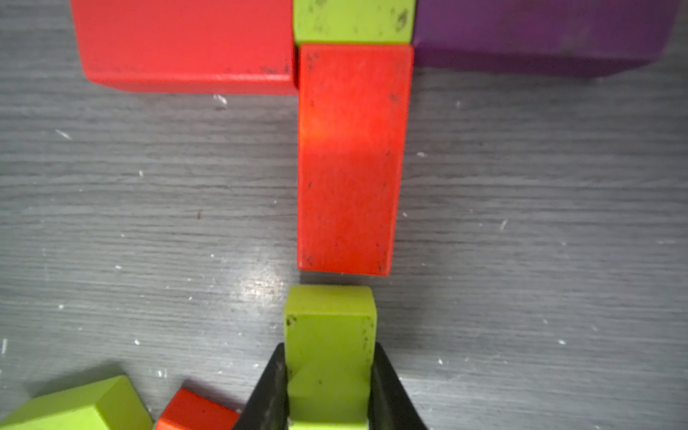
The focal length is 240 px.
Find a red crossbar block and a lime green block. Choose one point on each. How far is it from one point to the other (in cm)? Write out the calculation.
Red crossbar block: at (354, 85), depth ~ 6.0 cm
Lime green block: at (328, 21), depth ~ 5.8 cm
Offset in the image plane ~ 1.5 cm
Depth offset = 6.0 - 5.8 = 0.2 cm
Straight-line distance = sqrt(offset in the image plane**2 + depth offset**2) = sqrt(1.5**2 + 0.2**2) = 1.5 cm
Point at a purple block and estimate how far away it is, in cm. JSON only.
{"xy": [564, 38], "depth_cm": 5.6}
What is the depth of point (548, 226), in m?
0.08
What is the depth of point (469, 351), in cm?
9.2
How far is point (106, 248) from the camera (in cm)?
9.7
